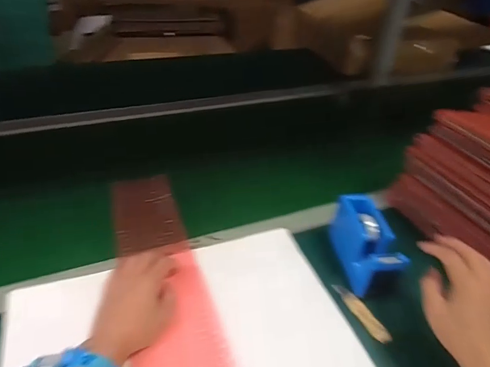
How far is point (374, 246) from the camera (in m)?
0.502
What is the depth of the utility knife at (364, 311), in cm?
48.7
